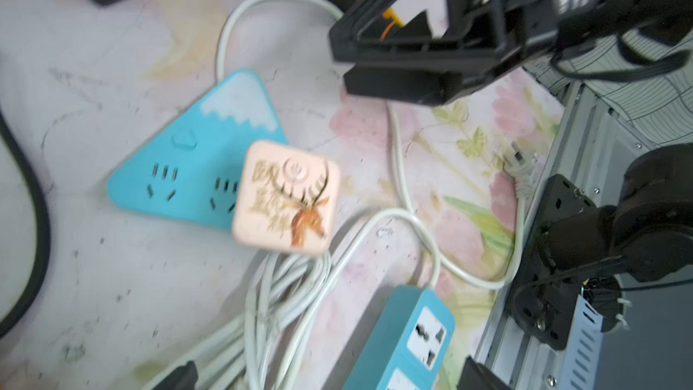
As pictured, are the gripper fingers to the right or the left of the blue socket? right
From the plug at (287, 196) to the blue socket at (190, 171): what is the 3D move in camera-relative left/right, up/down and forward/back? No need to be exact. 0.08m left; 0.02m up; 0.05m forward
